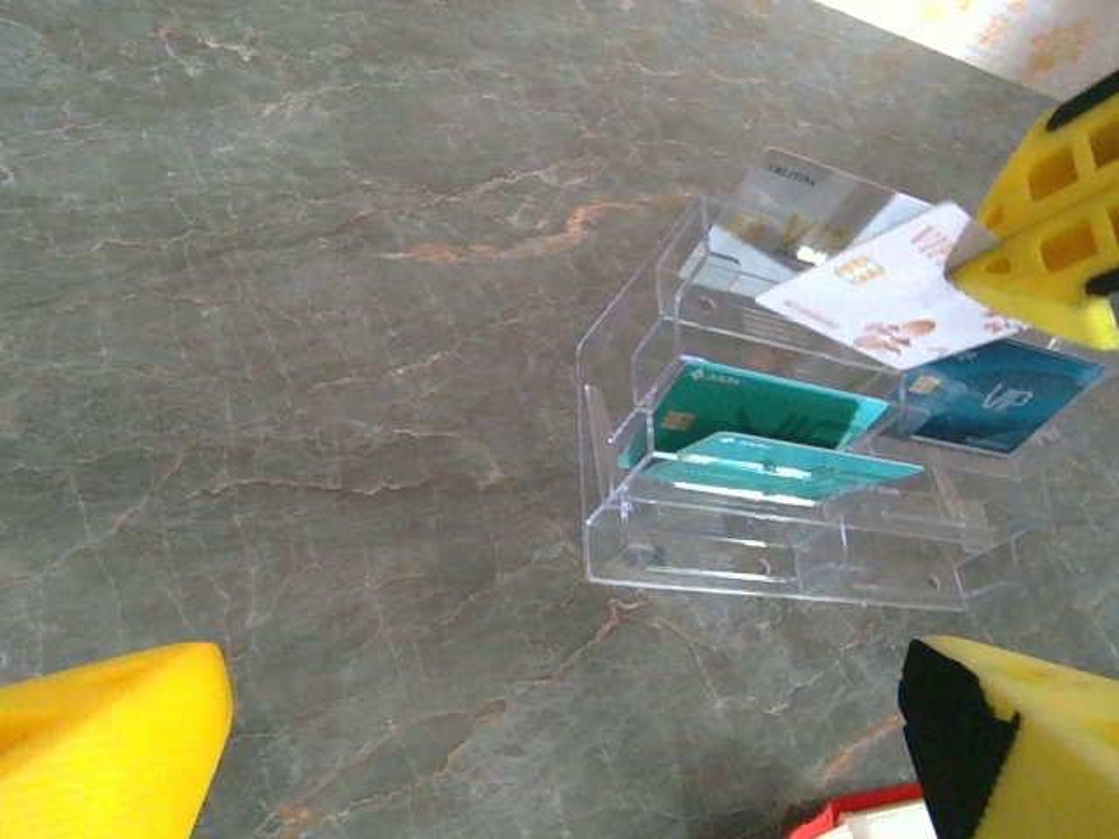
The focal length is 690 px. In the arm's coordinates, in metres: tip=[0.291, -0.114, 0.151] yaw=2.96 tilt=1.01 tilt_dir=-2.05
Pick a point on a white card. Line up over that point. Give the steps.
White card: pixel (869, 289)
Where the gripper would land: (372, 736)
Error right in the image ≈ 0.111 m
Error up in the image ≈ 0.117 m
Image right, in the arm's axes = (cos(yaw), sin(yaw)) = (cos(2.96), sin(2.96)) = (-0.984, 0.181)
Image up, in the arm's axes = (-sin(yaw), cos(yaw)) = (-0.181, -0.984)
Move = error right × image right + error up × image up = 0.111 × (-0.984, 0.181) + 0.117 × (-0.181, -0.984) = (-0.130, -0.095) m
New position = tip + move = (0.291, -0.114) + (-0.130, -0.095) = (0.161, -0.209) m
Distance to move = √((-0.130)² + (-0.095)²) = 0.161 m
Lined up before moving (within 0.02 m)? 0.161 ≥ 0.02, so no
